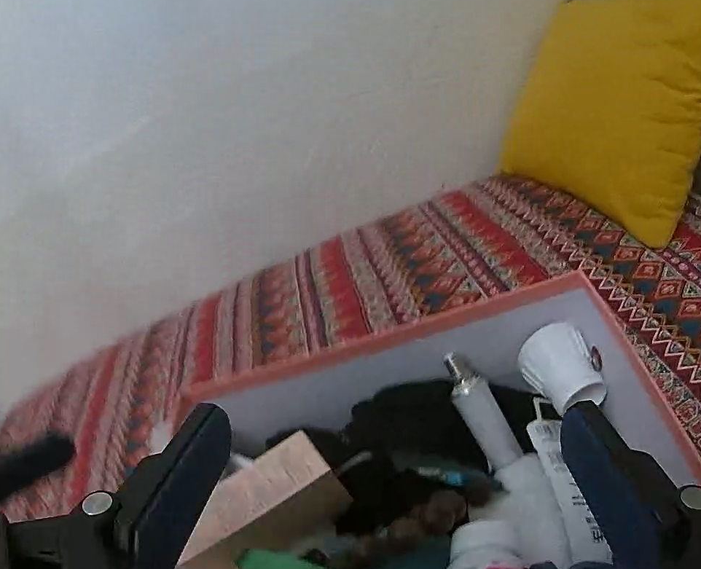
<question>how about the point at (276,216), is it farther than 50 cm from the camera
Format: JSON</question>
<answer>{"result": true}</answer>
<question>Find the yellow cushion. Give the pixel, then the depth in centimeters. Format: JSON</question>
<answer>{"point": [624, 111], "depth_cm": 48.7}</answer>
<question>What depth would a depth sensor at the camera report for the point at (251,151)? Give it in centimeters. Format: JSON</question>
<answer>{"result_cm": 69.1}</answer>
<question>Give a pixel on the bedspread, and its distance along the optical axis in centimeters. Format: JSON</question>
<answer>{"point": [406, 271], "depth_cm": 57.0}</answer>
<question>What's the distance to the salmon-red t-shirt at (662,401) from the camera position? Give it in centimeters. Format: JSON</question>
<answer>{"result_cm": null}</answer>
